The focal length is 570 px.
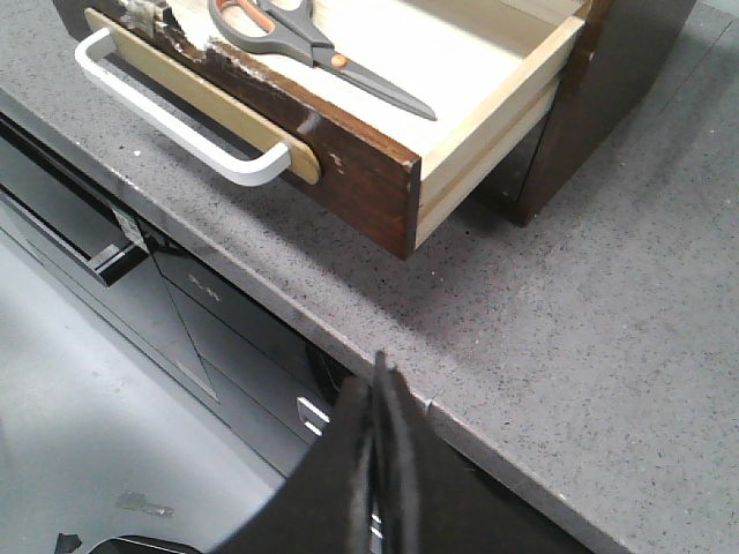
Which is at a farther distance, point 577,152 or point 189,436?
point 189,436

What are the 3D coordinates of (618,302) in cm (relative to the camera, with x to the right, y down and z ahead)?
(18.7, 2.9, 42.5)

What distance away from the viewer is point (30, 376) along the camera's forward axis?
1321mm

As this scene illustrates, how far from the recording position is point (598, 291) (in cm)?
43.1

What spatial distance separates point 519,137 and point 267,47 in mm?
184

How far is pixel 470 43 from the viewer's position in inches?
16.10

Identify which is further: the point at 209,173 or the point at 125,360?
the point at 125,360

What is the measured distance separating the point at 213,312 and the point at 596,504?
0.45 metres

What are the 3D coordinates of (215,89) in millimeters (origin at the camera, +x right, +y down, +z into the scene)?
(-83, -96, 316)

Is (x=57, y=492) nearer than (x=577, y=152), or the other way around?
(x=577, y=152)

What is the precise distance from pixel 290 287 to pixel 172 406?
980mm

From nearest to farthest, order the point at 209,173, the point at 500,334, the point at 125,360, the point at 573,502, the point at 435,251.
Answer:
the point at 573,502 → the point at 500,334 → the point at 435,251 → the point at 209,173 → the point at 125,360

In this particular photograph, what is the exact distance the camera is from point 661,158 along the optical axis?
0.52 m

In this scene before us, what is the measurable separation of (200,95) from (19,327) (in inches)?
52.22

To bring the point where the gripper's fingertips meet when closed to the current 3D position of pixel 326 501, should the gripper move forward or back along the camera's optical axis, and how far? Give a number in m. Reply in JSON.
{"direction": "back", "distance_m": 0.045}

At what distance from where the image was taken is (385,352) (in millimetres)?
395

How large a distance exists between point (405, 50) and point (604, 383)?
268 millimetres

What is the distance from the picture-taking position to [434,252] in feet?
1.46

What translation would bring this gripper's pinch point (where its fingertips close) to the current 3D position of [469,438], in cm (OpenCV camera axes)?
(6.4, 8.1, 25.2)

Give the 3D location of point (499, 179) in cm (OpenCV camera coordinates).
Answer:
(10.3, -6.5, 44.2)

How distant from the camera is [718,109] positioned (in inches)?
22.10

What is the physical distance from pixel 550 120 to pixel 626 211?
0.479ft

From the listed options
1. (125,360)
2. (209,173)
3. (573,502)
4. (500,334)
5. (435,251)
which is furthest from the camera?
(125,360)

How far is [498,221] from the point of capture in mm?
467

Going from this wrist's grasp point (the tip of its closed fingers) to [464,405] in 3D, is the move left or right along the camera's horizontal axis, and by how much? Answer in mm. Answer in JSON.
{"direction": "right", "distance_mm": 62}

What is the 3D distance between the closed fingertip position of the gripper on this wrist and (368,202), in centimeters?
18.6

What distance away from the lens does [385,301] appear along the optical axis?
419 millimetres
